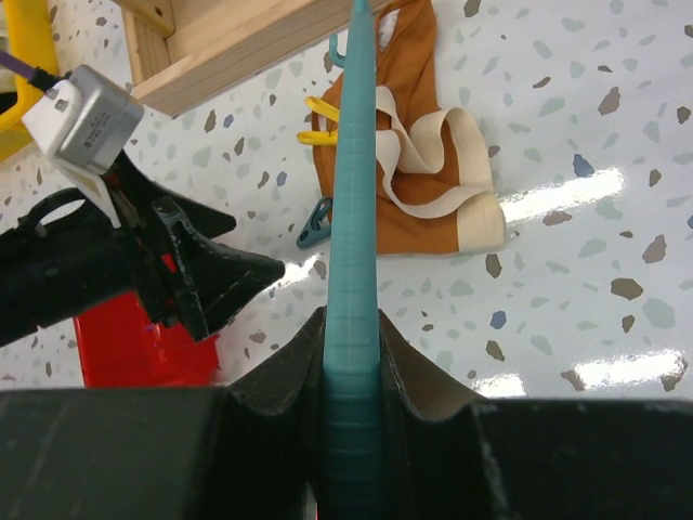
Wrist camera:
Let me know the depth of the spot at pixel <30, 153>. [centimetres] 61.4 centimetres
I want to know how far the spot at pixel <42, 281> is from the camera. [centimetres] 23.6 centimetres
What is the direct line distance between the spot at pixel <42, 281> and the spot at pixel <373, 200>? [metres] 0.221 metres
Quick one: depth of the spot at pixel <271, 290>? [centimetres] 44.6 centimetres
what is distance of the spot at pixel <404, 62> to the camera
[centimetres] 38.8 centimetres
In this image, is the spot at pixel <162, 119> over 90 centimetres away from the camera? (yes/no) no
